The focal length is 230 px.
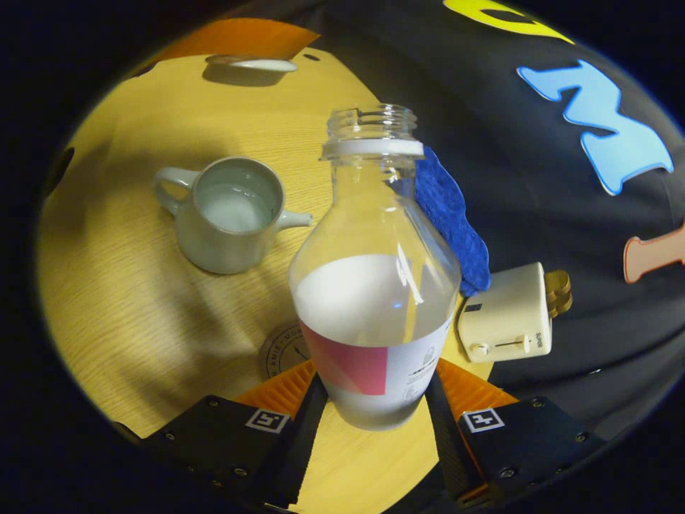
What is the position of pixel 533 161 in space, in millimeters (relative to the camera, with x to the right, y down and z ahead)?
(351, -215, 280)

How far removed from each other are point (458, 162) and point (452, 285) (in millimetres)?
441

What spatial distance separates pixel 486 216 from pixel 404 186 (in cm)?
43.4

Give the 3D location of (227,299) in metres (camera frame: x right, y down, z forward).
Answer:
(-0.097, 0.039, 0.170)

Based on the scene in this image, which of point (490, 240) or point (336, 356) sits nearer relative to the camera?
point (336, 356)

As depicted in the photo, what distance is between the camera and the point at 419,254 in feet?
0.221

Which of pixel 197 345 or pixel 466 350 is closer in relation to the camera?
pixel 197 345

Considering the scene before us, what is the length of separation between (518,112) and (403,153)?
17.97 inches

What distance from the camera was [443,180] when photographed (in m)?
0.416

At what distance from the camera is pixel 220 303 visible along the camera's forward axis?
0.543 ft

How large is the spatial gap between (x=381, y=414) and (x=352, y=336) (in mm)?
76

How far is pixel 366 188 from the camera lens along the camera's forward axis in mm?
68

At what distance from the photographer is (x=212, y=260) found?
155 millimetres

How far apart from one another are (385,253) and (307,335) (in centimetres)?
4.8

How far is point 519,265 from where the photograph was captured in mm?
379

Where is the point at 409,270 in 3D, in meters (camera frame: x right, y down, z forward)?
(0.020, 0.004, 0.065)

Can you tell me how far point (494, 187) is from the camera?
36.1 centimetres

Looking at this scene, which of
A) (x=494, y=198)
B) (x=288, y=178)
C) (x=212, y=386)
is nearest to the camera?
(x=212, y=386)

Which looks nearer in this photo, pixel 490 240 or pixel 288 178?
pixel 288 178

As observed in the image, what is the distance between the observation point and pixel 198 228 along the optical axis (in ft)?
0.418

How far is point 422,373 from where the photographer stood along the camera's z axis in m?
0.080

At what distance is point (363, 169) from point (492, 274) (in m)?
0.457

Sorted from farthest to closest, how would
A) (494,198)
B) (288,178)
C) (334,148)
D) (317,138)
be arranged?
(494,198)
(317,138)
(288,178)
(334,148)
